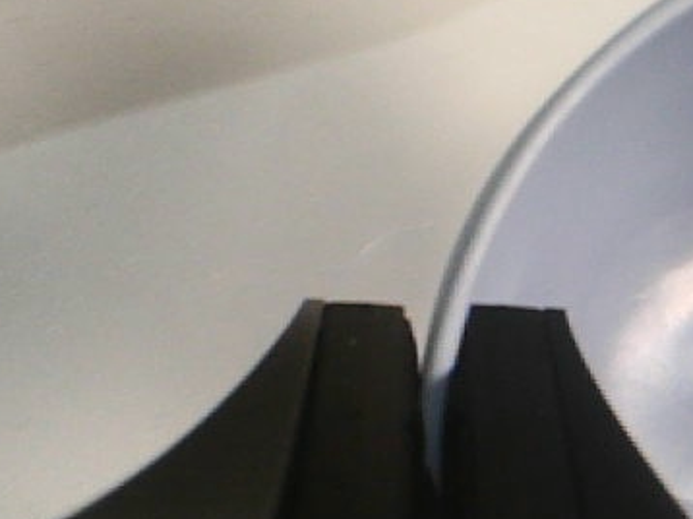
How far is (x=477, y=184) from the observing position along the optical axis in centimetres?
31.3

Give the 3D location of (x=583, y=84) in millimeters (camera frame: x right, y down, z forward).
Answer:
(31, -23, 122)

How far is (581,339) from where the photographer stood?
0.504 feet

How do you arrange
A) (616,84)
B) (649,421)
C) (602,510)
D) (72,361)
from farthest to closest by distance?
(72,361), (649,421), (616,84), (602,510)

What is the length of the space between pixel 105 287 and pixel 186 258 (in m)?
0.025

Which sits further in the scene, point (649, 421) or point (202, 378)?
point (202, 378)

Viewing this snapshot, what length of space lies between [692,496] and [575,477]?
8.7cm

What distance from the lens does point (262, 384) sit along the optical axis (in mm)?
98

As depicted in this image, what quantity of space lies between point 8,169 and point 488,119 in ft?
0.500

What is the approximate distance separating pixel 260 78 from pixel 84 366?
0.341ft

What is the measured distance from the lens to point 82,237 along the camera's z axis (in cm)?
30.0

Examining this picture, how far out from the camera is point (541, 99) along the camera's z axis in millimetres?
319

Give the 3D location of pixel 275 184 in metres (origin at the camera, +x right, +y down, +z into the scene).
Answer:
(-0.023, -0.024, 0.308)

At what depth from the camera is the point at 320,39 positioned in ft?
1.023

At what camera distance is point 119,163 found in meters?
0.304

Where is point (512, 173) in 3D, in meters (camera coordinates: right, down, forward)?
(0.021, -0.011, 0.121)

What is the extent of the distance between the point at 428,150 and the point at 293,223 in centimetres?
5.1

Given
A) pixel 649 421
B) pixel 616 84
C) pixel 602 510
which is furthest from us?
pixel 649 421

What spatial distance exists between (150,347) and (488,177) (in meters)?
0.120

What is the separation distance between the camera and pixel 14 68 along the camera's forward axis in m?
0.305

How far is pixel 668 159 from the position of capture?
14.3 cm

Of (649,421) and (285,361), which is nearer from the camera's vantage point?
(285,361)

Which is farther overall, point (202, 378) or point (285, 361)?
point (202, 378)
